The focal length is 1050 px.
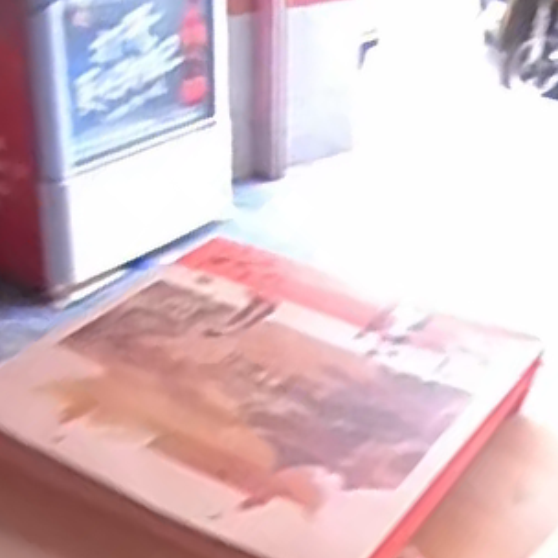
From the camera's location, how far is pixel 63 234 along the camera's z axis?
281.3cm

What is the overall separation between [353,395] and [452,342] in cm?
11.6

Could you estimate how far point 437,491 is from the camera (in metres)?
0.806

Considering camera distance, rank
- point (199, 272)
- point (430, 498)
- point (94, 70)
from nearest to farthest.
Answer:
point (430, 498) < point (199, 272) < point (94, 70)

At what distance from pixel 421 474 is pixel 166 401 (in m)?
0.230

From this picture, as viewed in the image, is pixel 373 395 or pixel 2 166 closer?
pixel 373 395

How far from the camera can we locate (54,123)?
273.3 centimetres

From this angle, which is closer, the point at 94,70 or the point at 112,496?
the point at 112,496

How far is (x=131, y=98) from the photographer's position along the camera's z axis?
2880 mm

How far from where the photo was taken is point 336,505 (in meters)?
0.781

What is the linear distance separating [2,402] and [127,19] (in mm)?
1979

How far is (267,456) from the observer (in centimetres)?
83.9

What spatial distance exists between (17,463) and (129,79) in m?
2.126

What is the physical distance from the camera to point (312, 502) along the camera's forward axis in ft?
2.590

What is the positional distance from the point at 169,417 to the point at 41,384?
116 millimetres

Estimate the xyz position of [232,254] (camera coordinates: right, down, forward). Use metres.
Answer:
(-0.049, -0.026, 1.120)

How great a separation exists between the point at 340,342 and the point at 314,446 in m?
0.154

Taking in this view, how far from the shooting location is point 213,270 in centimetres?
109.7

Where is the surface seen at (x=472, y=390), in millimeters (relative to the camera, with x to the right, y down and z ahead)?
(163, 94, 888)

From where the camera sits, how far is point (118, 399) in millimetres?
900

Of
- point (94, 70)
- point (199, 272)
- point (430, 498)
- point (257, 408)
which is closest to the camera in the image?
point (430, 498)

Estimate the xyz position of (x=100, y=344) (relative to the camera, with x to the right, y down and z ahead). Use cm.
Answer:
(-15.8, 5.7, 96.1)

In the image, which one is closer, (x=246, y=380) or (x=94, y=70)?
(x=246, y=380)
